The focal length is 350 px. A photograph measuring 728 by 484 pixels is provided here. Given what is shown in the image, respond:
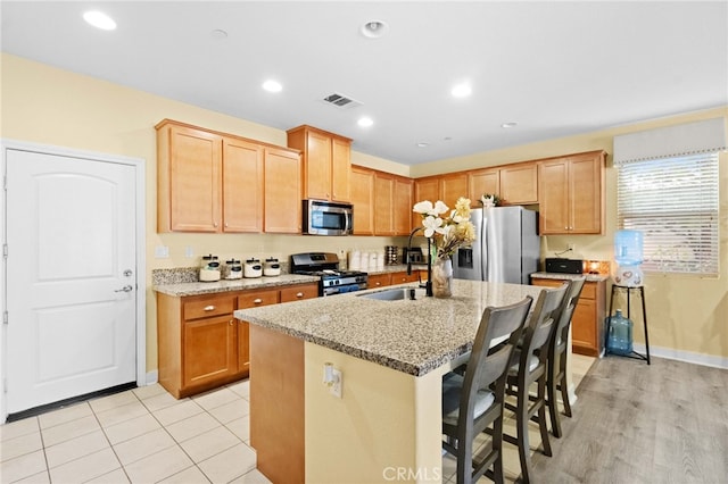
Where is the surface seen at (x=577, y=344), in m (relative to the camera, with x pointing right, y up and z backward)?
(2.44, -1.18, -4.01)

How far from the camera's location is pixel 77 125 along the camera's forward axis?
2.87 m

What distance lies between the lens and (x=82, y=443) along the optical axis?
89.3 inches

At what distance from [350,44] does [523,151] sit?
343cm

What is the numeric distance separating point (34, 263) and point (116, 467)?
1704mm

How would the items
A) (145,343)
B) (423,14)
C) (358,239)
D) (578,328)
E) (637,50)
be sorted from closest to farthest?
1. (423,14)
2. (637,50)
3. (145,343)
4. (578,328)
5. (358,239)

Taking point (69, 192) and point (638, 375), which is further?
point (638, 375)

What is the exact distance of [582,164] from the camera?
4.24m

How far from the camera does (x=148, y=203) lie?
10.6 feet

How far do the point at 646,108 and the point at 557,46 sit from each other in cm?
192

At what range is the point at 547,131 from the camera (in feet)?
14.2

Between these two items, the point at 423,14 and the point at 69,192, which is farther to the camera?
the point at 69,192

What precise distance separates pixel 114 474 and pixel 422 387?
198 centimetres

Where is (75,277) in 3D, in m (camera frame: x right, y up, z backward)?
(-2.36, -0.29, -2.87)

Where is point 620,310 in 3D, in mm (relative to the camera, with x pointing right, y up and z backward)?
(3067, -823, -4191)

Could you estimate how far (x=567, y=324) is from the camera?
2482mm

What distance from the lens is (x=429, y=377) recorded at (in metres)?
1.22

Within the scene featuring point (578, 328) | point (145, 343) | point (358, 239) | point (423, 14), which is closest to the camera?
point (423, 14)

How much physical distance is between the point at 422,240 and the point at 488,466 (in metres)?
4.73

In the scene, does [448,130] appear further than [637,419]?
Yes

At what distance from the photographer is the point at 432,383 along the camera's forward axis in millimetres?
1231

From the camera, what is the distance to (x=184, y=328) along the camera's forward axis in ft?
9.53

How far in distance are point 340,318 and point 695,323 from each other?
4223 mm
